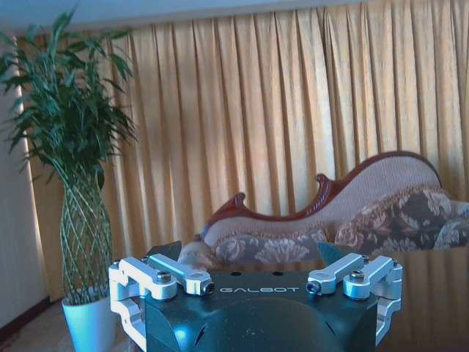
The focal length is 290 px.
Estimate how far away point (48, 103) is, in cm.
166.6
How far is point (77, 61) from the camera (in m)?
1.865
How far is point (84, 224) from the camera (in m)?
1.790
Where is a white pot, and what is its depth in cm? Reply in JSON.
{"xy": [91, 322], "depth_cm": 176.0}
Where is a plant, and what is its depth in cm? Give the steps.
Pixel: (72, 126)
Edges: (60, 15), (86, 302)
Apparent size = sqrt((86 - 60)^2 + (302 - 15)^2) = 288 px
Real size: about 171.4 cm
Distance = focal length * real size / apparent size = 290 * 171.4 / 288 = 172.6 cm
